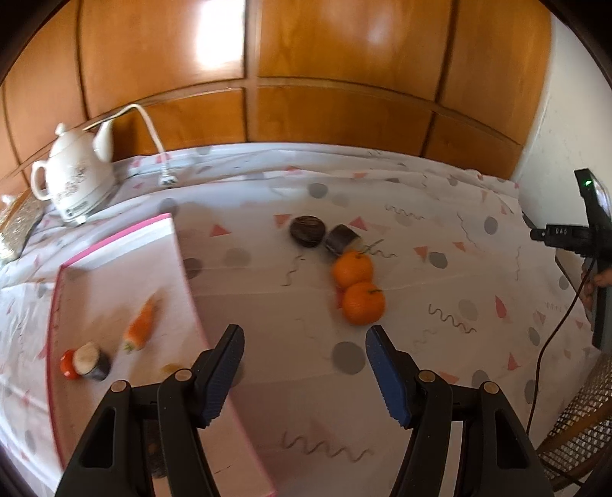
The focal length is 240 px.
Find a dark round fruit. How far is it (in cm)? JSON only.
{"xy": [306, 230], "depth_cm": 26.6}
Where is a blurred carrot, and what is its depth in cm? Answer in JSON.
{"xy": [141, 325], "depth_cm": 16.7}
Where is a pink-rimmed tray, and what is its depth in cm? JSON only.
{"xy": [159, 271], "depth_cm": 22.5}
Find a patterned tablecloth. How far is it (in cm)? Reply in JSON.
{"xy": [267, 305], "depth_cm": 21.8}
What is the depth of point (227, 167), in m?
0.376
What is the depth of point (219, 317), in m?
0.203
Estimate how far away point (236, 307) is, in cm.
21.3
